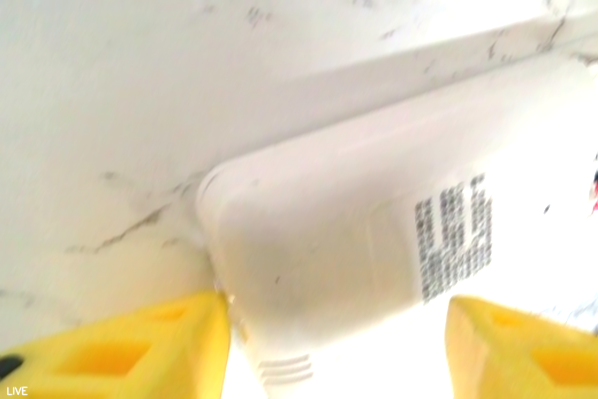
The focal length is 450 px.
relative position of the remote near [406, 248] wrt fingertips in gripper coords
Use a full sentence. The arm brings its fingertips to the remote near [406, 248] by translating the gripper 1.3 centimeters to the right, 1.5 centimeters up and 0.4 centimeters forward.
